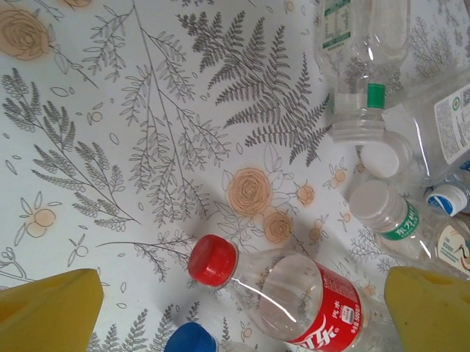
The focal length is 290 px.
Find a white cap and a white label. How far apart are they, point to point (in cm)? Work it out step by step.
White cap: pixel (385, 158), depth ≈ 24.8 cm
White label: pixel (452, 109), depth ≈ 26.6 cm
Gap in the image plane ≈ 8.7 cm
Depth gap = 26.6 − 24.8 = 1.8 cm
Straight-line distance = √(gap in the image plane² + depth gap²) = √(8.7² + 1.8²) = 8.9 cm
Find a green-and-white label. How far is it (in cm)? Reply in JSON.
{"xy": [333, 34], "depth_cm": 22.5}
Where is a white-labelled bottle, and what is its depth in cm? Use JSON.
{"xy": [413, 231], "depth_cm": 25.1}
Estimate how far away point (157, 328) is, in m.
0.200
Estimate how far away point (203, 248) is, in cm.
17.9
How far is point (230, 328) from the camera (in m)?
0.227
